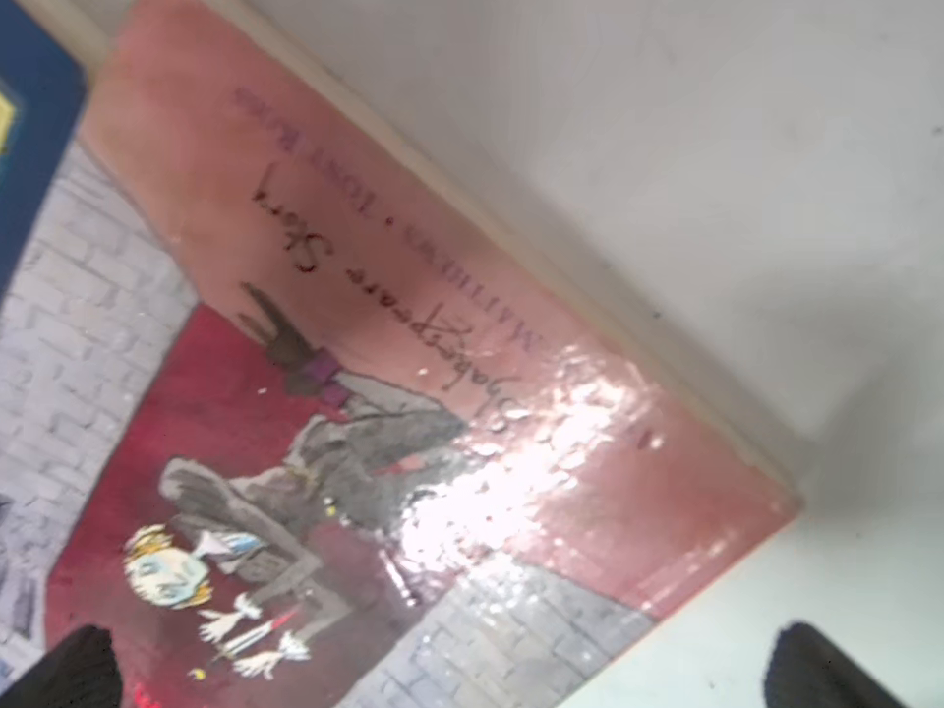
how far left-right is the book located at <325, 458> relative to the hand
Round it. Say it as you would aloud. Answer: Left by one inch.
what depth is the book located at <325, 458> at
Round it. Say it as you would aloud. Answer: Five inches.
